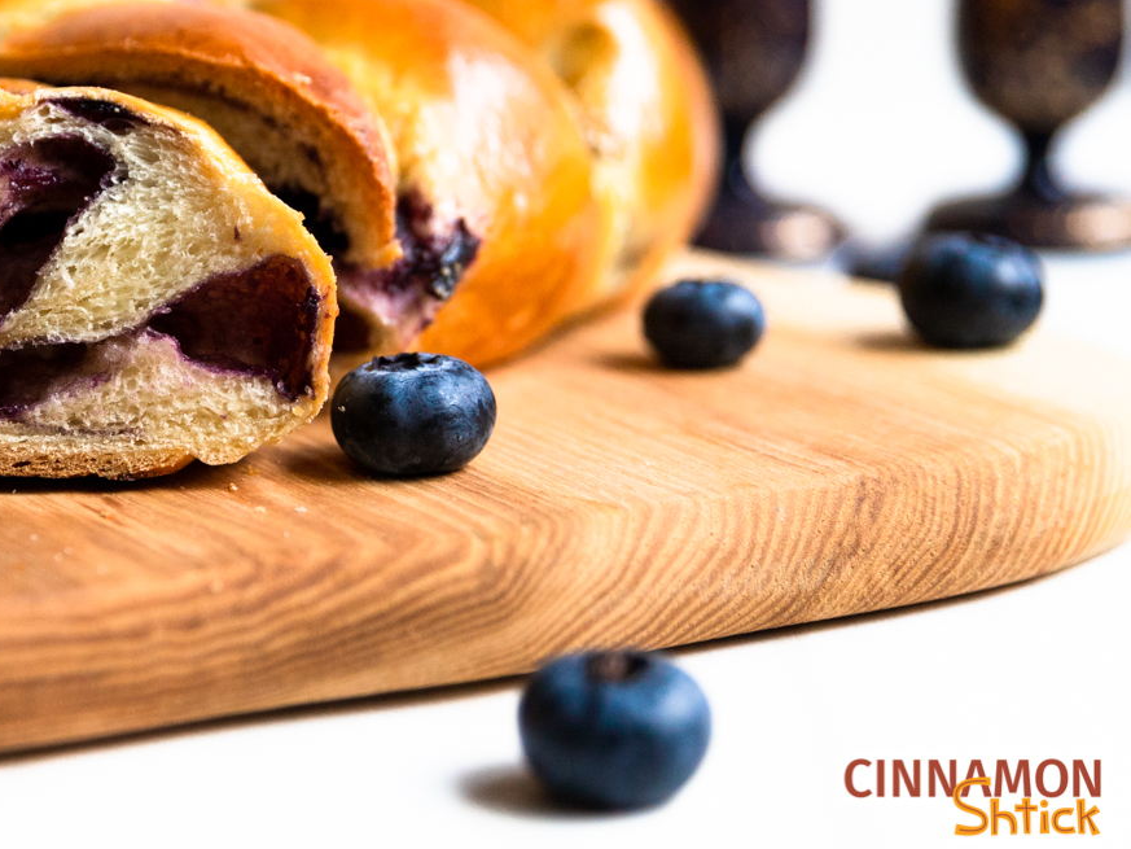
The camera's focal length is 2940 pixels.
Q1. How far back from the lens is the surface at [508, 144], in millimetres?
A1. ~346 millimetres

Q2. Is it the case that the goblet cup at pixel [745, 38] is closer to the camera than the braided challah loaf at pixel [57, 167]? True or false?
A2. false

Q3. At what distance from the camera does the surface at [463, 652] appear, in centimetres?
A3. ~28.1 centimetres

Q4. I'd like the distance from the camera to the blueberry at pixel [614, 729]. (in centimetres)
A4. ~25.6 centimetres

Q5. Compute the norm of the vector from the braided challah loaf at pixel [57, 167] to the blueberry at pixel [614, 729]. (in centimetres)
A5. ~8.8 centimetres

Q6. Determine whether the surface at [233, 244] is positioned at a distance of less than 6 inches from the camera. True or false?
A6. false

